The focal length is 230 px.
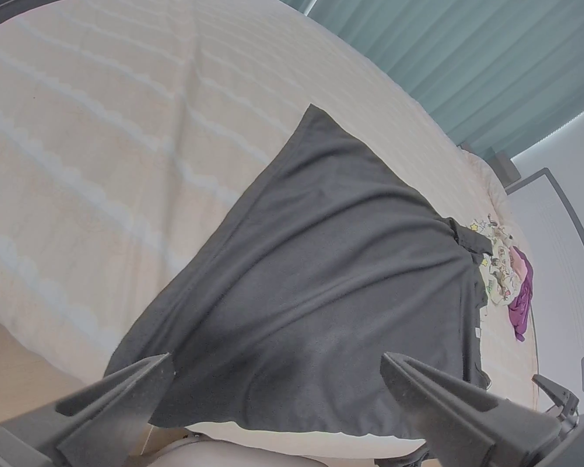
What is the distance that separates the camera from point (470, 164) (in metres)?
1.149

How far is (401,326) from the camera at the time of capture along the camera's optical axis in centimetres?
24.4

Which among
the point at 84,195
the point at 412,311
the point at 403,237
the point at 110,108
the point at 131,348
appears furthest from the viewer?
the point at 403,237

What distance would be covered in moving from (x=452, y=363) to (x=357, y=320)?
0.221 m

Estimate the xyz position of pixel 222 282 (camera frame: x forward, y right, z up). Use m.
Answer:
(0.159, -0.051, -0.036)

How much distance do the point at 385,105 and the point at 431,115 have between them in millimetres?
1117

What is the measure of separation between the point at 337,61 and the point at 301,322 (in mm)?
775

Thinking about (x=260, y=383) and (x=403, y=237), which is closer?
(x=260, y=383)

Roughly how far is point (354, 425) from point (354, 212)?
23.3 cm

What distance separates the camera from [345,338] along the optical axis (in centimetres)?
19.5

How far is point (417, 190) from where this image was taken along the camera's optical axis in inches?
17.77

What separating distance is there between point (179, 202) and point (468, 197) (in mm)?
960

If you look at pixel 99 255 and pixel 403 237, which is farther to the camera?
pixel 403 237

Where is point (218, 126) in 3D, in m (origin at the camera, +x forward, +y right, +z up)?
(0.237, -0.081, 0.122)

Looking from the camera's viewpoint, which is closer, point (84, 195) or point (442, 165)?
point (84, 195)

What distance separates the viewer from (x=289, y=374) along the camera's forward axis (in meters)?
0.154

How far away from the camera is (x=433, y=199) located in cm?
48.9

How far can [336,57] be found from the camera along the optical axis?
65.2 cm

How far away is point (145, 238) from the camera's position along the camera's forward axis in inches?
5.74

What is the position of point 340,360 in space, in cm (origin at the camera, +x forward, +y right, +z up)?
(18.2, 4.5, -11.1)

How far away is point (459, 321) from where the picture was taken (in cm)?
33.0

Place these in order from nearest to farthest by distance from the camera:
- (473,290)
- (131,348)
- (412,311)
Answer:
1. (131,348)
2. (412,311)
3. (473,290)

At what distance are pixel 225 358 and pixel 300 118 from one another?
330mm
